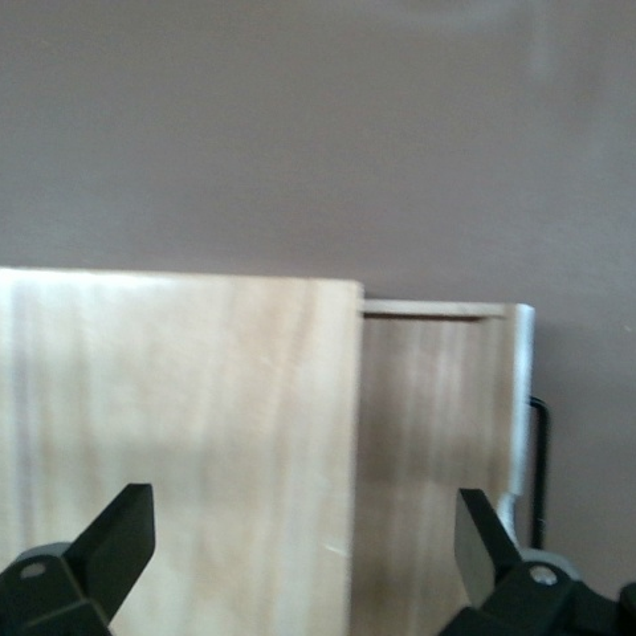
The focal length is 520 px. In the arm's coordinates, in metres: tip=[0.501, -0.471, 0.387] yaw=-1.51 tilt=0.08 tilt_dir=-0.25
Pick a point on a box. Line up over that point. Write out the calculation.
Box: pixel (163, 424)
Going straight down, the gripper lands at: (316, 413)
Gap right in the image ~ -0.104 m
Gap up in the image ~ -0.006 m
Image right, in the arm's axes = (cos(yaw), sin(yaw)) = (cos(-1.51), sin(-1.51)) = (0.061, -0.998)
Image up, in the arm's axes = (-sin(yaw), cos(yaw)) = (0.998, 0.061)
Move = gap right * image right + gap up * image up = -0.104 * (0.061, -0.998) + (-0.006) * (0.998, 0.061) = (-0.012, 0.103) m
Goal = tip + move = (0.501, -0.471) + (-0.012, 0.103) = (0.489, -0.368) m
Length of the move = sqrt((-0.012)**2 + 0.103**2) = 0.104 m
Lined up before the move (within 0.02 m)? 0.104 >= 0.02, so no
